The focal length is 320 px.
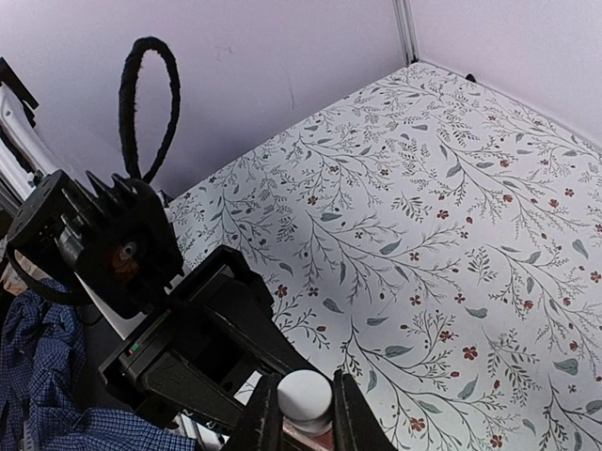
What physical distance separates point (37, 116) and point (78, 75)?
123 millimetres

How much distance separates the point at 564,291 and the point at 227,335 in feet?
1.25

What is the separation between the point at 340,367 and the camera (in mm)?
342

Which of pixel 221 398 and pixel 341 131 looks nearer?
pixel 221 398

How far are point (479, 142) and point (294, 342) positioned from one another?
0.44 metres

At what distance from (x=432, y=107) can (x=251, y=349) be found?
0.60 m

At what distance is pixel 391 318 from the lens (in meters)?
0.36

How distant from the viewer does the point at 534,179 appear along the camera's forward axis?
39.7 centimetres

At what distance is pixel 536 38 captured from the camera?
40.1 centimetres

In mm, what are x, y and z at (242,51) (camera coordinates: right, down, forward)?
(-125, -359, 593)

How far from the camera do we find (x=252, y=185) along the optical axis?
596 millimetres

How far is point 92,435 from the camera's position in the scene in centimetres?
30.2

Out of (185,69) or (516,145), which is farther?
(185,69)

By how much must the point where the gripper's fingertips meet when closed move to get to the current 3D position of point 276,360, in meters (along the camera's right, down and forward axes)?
(-0.012, 0.003, 0.028)

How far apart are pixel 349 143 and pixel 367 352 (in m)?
0.38

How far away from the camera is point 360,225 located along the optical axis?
457mm

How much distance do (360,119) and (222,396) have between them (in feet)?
1.96

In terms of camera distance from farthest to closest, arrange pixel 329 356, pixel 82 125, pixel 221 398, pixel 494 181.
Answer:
pixel 82 125, pixel 494 181, pixel 329 356, pixel 221 398

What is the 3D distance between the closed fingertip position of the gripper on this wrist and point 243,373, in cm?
7.1

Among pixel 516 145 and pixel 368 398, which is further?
pixel 516 145

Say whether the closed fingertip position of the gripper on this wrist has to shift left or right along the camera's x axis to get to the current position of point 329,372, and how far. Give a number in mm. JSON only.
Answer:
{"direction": "right", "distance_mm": 30}

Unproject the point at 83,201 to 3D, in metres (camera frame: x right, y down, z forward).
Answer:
(-0.067, -0.007, 0.082)

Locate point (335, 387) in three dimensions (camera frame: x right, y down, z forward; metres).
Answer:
(0.009, 0.045, 0.080)

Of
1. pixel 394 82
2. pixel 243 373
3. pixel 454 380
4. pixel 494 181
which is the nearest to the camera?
pixel 243 373

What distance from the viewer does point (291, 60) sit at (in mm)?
653

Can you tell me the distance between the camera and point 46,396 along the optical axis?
0.32 metres

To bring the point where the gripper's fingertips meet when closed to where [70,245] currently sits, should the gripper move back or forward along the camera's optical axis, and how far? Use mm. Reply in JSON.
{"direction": "back", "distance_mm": 18}
